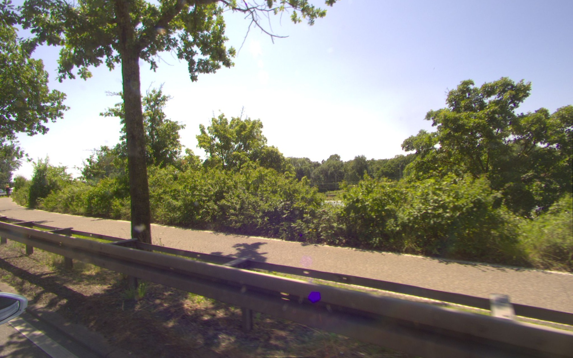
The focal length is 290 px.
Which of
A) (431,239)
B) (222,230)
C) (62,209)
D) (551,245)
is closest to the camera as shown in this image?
(551,245)

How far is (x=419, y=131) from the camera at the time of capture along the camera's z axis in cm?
1179

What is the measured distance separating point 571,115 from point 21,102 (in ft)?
64.7

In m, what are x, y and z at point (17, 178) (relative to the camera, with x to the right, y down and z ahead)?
(-38.63, -0.77, 41.97)

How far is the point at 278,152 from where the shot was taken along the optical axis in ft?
37.8

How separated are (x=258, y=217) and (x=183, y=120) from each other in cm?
1061

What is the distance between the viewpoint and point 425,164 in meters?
10.5

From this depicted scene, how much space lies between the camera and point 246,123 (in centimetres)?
1244

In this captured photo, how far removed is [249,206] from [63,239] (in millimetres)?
4246

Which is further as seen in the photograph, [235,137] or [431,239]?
[235,137]

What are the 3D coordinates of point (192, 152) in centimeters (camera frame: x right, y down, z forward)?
(-395, -130, 1221)

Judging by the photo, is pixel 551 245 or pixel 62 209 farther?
pixel 62 209

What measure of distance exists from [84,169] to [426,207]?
2988cm

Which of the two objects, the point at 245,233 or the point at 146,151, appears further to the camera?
the point at 245,233

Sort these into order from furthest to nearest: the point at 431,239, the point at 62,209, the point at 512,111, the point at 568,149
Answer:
the point at 62,209
the point at 512,111
the point at 568,149
the point at 431,239

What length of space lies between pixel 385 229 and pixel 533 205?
17.1ft

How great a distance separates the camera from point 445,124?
9559mm

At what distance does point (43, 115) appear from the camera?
1271cm

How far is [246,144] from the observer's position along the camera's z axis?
1209 centimetres

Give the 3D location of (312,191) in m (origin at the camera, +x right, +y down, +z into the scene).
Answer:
(0.61, 0.17, 7.13)

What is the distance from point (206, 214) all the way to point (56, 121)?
11.1 meters

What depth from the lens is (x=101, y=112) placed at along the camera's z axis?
13.7 m

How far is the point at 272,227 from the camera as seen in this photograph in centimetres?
711
